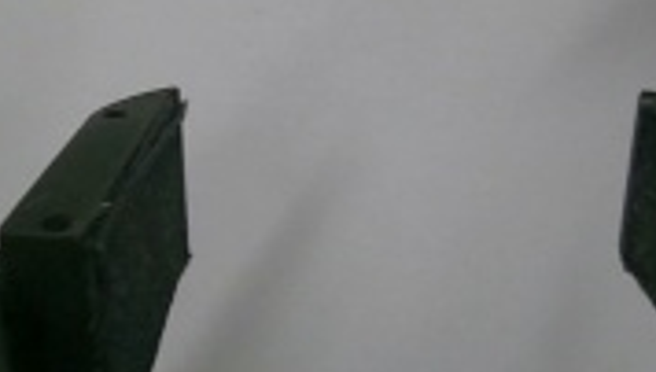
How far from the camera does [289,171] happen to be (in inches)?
6.69

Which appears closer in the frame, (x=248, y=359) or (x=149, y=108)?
(x=149, y=108)

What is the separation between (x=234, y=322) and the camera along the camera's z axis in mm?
156

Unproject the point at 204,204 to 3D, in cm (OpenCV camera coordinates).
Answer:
(-2.5, 0.4, 16.3)

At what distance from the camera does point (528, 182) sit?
182mm

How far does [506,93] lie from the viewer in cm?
19.0

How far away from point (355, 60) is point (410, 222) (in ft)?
0.133

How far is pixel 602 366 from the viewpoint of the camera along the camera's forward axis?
0.169 meters

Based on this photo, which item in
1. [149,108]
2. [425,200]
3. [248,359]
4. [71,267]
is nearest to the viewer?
[71,267]

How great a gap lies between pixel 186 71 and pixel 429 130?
56 millimetres

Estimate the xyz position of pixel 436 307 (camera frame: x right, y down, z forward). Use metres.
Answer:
(0.022, 0.025, 0.166)

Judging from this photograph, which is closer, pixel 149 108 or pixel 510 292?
pixel 149 108

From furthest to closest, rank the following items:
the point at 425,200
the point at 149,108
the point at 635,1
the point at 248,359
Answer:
the point at 635,1 → the point at 425,200 → the point at 248,359 → the point at 149,108

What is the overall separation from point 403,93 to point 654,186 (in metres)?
0.090

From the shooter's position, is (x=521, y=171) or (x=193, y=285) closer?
(x=193, y=285)

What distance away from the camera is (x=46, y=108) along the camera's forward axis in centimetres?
16.4

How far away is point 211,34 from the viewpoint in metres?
0.178

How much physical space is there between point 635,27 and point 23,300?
18.0 centimetres

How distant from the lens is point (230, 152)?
0.169 metres

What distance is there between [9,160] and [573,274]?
0.121m

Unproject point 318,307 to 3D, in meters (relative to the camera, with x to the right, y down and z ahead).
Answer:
(-0.002, 0.024, 0.161)

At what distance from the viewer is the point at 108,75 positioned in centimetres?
16.9
